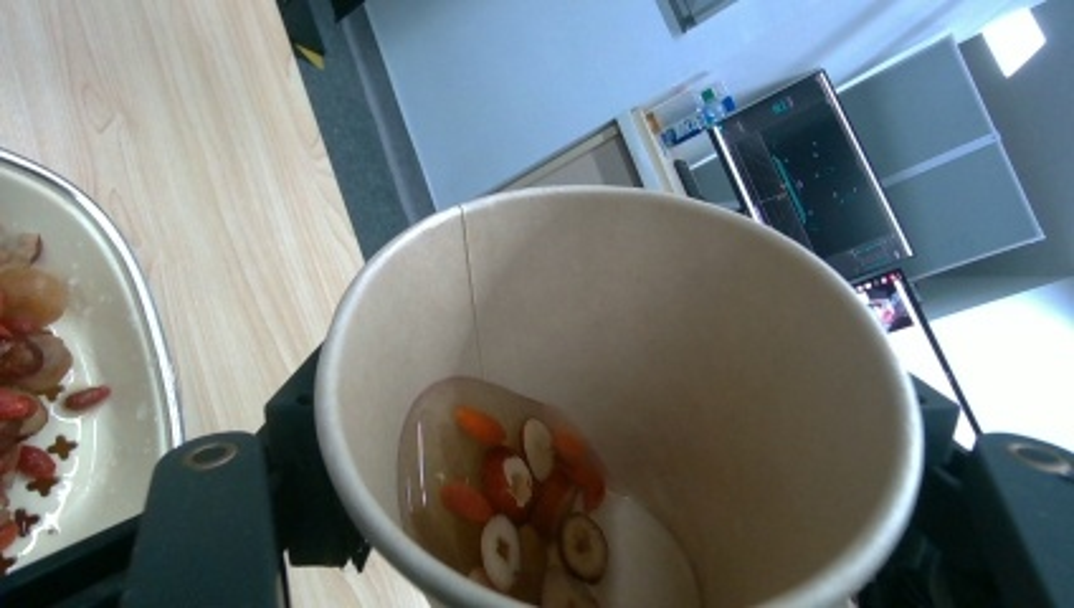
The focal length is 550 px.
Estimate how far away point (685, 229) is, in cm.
9.8
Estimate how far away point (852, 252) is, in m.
1.629
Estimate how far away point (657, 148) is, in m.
1.438
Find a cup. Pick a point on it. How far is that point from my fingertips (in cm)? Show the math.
Where the fingertips would meet: at (579, 336), depth: about 11.2 cm
Cup: at (657, 368), depth: about 11.7 cm
Ahead = object depth - fingertip depth = 11.7 - 11.2 = 0.5 cm
Right of the fingertips: about 1.7 cm
Down from the fingertips: about 0.7 cm
Total distance = sqrt(ahead^2 + right^2 + down^2) = sqrt(0.5^2 + 1.7^2 + 0.7^2) = 1.9 cm
